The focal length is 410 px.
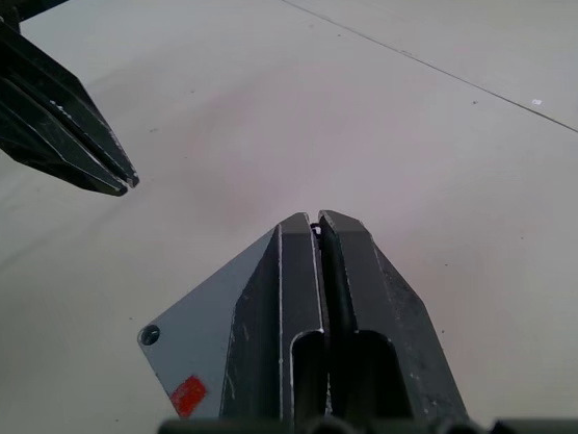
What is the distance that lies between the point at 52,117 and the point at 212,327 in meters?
0.085

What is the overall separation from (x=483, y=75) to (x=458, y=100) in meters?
0.031

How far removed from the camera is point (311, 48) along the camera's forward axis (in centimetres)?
34.5

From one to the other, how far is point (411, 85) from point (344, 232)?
23.5cm

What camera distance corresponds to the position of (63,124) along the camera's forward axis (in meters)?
0.132

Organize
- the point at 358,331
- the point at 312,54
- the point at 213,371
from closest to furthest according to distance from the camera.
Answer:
1. the point at 358,331
2. the point at 213,371
3. the point at 312,54

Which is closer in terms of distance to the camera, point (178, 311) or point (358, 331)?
point (358, 331)

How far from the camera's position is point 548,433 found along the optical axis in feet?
0.160

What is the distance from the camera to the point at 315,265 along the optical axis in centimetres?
7.3

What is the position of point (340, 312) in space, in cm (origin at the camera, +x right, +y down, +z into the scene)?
(0.8, 1.6, 6.7)

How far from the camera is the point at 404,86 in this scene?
0.283m

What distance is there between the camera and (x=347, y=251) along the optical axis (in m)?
0.075

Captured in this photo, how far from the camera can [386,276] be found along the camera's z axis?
2.87 inches

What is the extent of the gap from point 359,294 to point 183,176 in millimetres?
225

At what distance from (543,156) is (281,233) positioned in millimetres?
200

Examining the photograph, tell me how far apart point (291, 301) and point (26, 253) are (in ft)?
0.861

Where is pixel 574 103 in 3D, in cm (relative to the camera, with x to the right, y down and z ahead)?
(16.9, -6.7, 23.8)

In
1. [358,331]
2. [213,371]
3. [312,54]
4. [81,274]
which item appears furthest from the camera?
[312,54]

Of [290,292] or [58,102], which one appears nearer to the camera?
[290,292]

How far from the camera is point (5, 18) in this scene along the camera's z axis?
5.12 inches

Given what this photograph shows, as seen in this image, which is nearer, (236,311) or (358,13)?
(236,311)

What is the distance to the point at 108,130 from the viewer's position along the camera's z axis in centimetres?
14.1

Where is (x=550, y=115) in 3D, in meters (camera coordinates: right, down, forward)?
(0.154, -0.060, 0.237)
